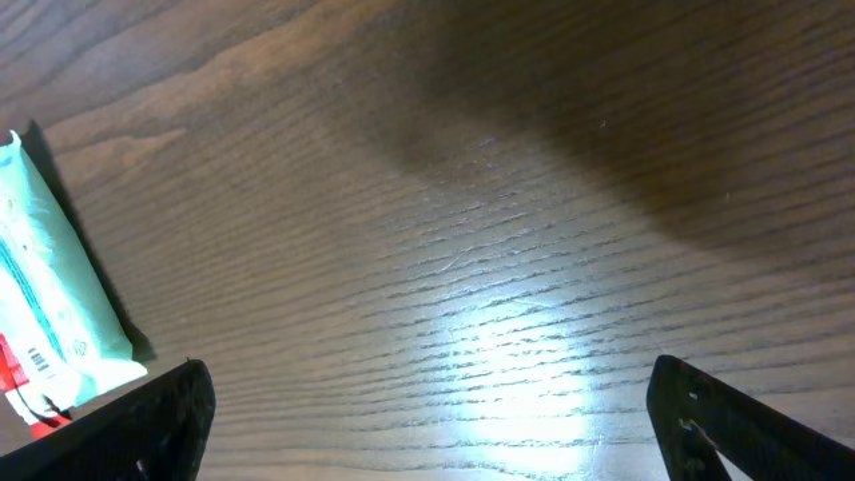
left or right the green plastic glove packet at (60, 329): left
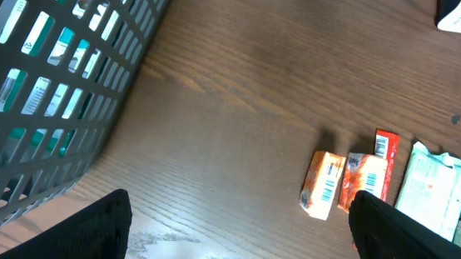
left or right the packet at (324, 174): right
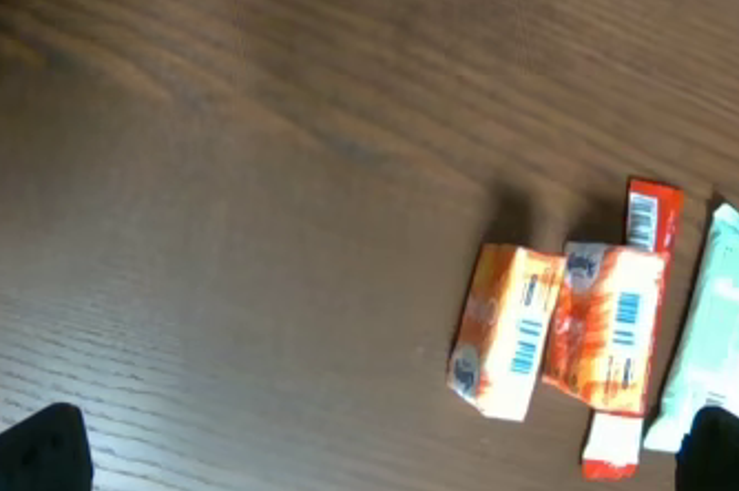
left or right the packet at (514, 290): right
